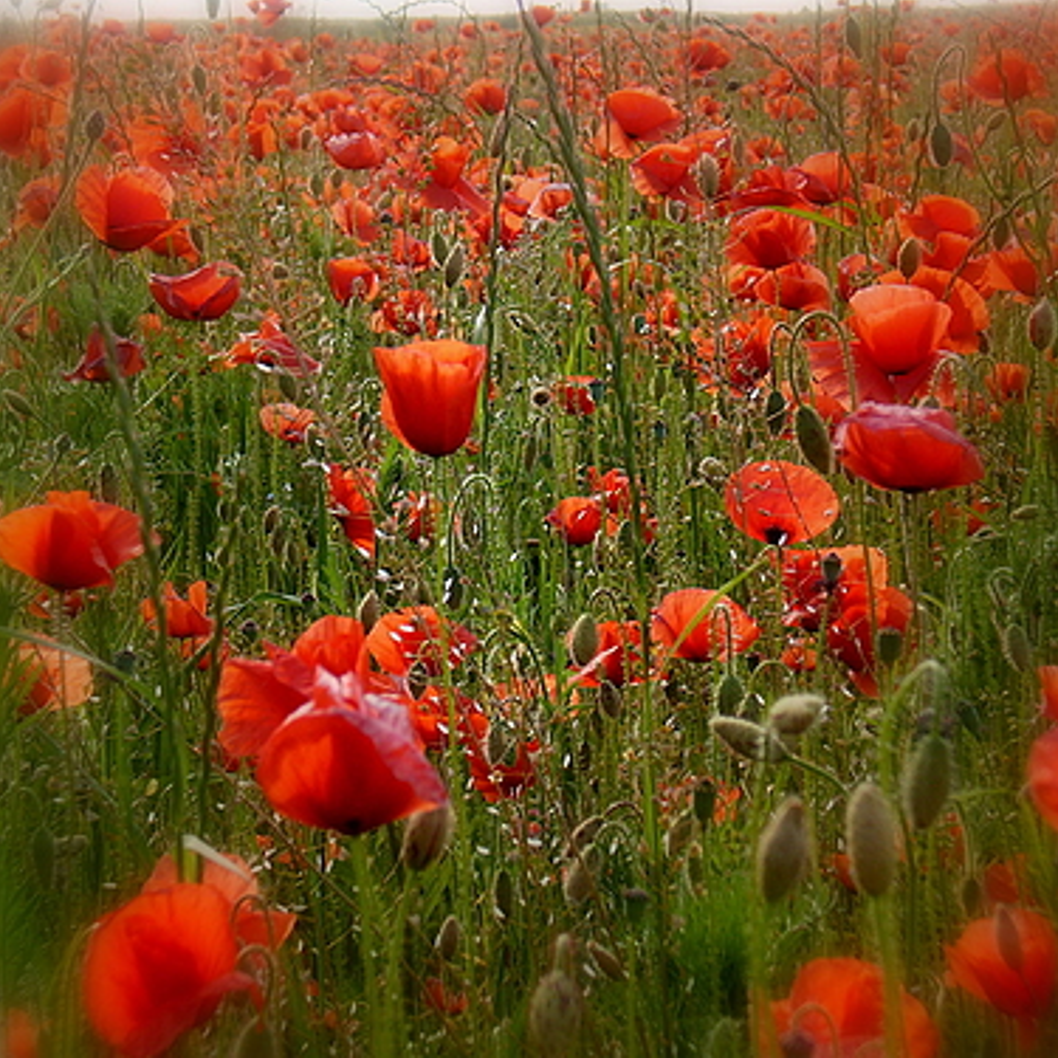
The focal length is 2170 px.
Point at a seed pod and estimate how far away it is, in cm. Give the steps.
Pixel: (870, 839)
Opposite edges: (867, 782), (876, 895)
Size in the image = sqrt((876 - 867)^2 + (895 - 782)^2) = 113 px
Actual size ≈ 2.5 cm
Distance from the camera = focal length * actual size / size in the image = 2170 * 2.5 / 113 = 48.0 cm
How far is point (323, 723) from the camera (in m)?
0.479
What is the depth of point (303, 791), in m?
0.496
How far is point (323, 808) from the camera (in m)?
0.500
